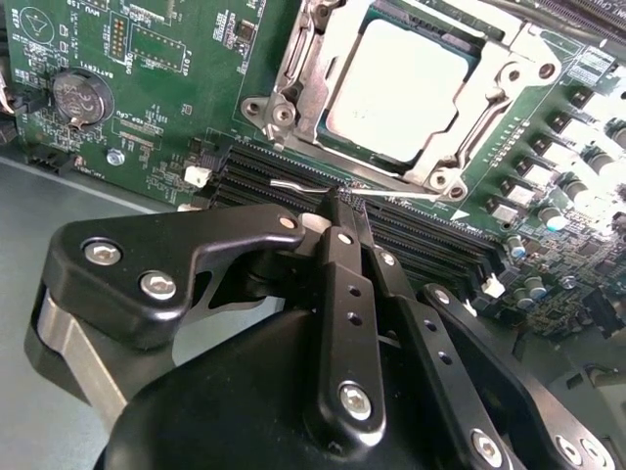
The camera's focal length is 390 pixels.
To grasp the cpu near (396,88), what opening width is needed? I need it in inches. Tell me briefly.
The width of the cpu near (396,88) is 1.7in.

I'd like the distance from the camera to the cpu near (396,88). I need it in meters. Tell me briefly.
From the lens, the cpu near (396,88) is about 0.138m away.

